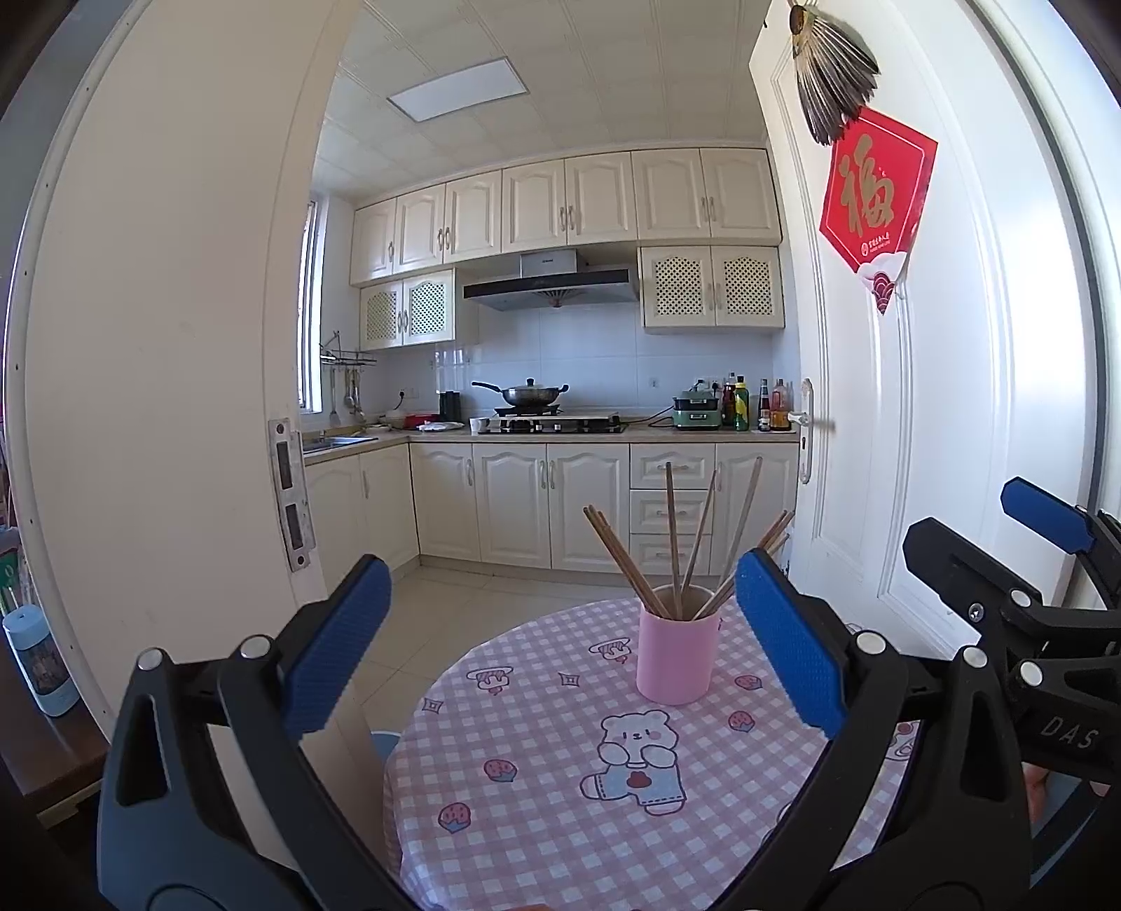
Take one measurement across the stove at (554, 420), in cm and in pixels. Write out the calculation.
Real span ≈ 70.3 cm
Opposite edges: (490, 420), (620, 420)
Span in the image = 620 - 490 = 130 px
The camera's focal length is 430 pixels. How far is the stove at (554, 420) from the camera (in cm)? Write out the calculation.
Distance = focal length · real span / span in the image = 430 · 70.3 / 130 = 232.5 cm
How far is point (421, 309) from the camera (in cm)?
250.3
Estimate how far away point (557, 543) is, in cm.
217.2
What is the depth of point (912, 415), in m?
0.523
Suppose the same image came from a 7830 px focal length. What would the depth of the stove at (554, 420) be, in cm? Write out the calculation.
Distance = focal length · real span / span in the image = 7830 · 70.3 / 130 = 4234.2 cm
